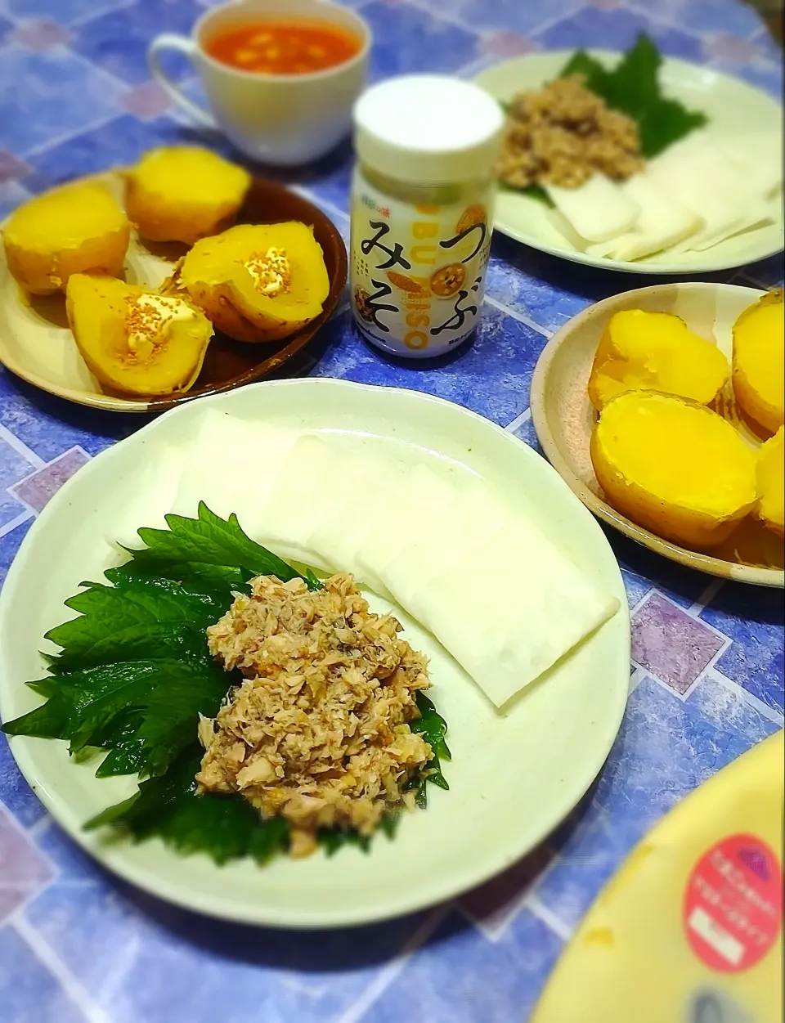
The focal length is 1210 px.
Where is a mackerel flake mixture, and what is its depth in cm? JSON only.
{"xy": [316, 708], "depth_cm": 40.2}
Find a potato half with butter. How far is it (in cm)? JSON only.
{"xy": [674, 467], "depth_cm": 44.2}
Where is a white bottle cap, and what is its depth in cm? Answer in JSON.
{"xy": [428, 129], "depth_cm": 44.9}
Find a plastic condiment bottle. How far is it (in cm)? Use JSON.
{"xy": [423, 212], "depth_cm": 46.8}
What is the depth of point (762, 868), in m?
0.321
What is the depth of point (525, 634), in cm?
42.4
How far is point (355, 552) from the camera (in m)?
0.445
